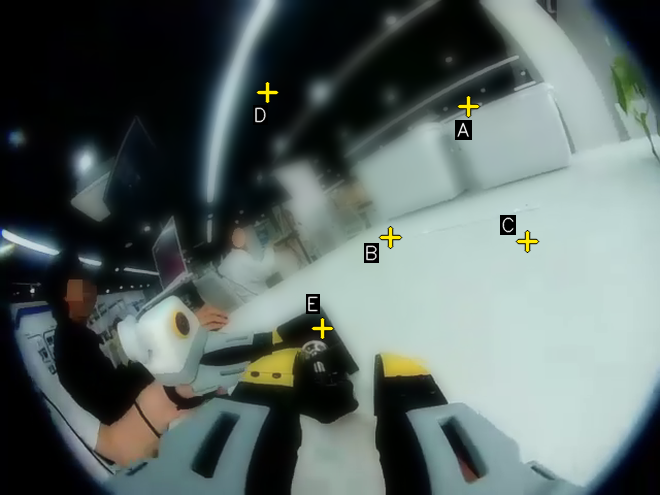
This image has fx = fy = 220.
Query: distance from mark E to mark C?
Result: 26 centimetres
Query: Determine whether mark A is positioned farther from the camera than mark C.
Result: yes
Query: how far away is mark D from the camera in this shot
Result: 239 centimetres
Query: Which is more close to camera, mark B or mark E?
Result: mark E
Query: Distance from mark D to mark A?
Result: 440 centimetres
